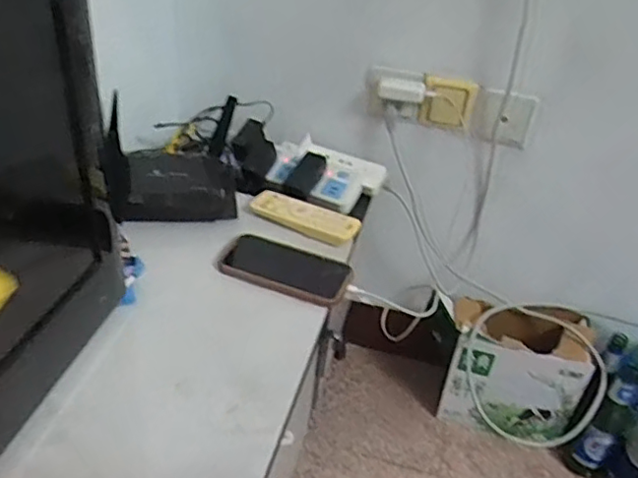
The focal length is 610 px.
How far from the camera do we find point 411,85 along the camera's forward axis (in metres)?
0.93

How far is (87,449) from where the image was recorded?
1.823ft

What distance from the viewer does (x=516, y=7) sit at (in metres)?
0.84

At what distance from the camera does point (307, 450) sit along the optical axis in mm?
1098

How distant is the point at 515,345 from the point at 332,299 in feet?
1.39

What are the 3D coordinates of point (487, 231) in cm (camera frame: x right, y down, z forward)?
(38.9, -1.7, 140.3)

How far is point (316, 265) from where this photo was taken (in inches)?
30.37

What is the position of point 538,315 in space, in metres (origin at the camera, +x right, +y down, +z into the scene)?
(0.379, 0.132, 1.053)

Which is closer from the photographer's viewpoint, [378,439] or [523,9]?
[523,9]

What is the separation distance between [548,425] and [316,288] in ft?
1.95

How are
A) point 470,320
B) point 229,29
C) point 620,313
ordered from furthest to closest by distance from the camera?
point 620,313 → point 229,29 → point 470,320

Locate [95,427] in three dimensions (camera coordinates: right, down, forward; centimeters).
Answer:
(-21.0, 17.7, 57.2)

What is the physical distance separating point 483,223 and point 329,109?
47.4 cm

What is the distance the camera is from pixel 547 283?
139.2cm

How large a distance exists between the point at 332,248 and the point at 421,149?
280mm

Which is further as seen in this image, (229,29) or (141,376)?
(229,29)

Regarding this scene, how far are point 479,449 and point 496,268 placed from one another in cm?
50.4

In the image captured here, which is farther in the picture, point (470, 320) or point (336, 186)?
point (470, 320)

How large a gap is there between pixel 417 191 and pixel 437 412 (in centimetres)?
44.1

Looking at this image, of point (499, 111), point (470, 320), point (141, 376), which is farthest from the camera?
point (470, 320)

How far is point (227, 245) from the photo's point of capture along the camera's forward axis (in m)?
0.80

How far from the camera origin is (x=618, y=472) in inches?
40.97

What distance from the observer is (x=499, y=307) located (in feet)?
3.60
